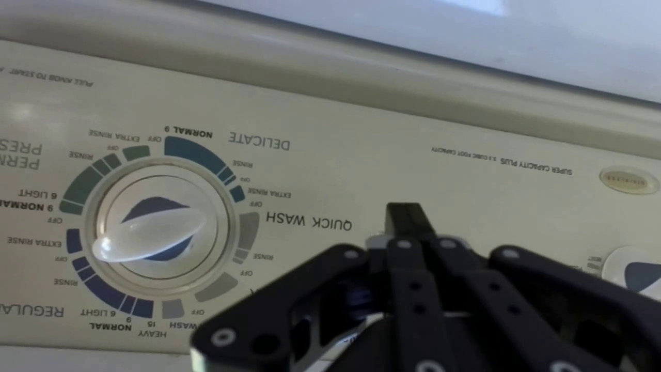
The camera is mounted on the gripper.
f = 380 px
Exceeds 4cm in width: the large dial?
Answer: yes
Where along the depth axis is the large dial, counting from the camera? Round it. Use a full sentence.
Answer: From the lens, the large dial is about 17cm away.
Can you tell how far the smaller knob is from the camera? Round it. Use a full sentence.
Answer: Relative to the camera, the smaller knob sits at a depth of 24cm.
